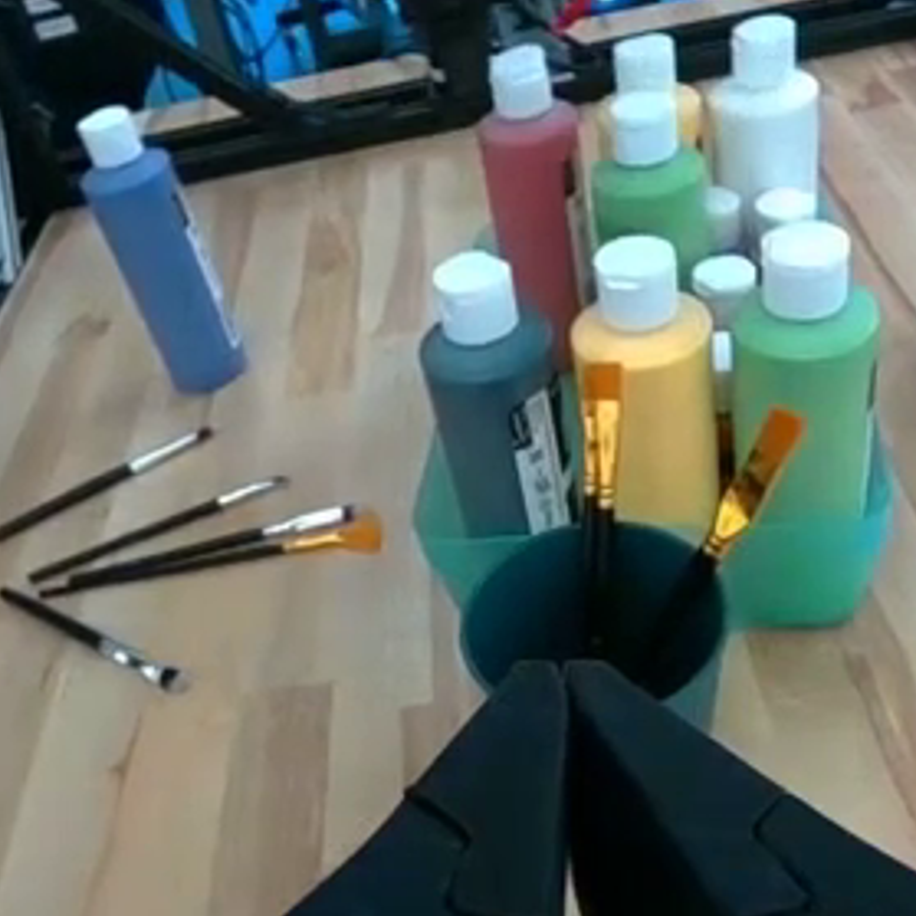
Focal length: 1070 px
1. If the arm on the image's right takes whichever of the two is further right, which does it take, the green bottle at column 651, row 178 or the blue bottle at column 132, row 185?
the green bottle
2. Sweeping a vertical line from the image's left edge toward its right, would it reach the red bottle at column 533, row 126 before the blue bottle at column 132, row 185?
no
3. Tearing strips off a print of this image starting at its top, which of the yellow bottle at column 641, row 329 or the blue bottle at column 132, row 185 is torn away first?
the blue bottle
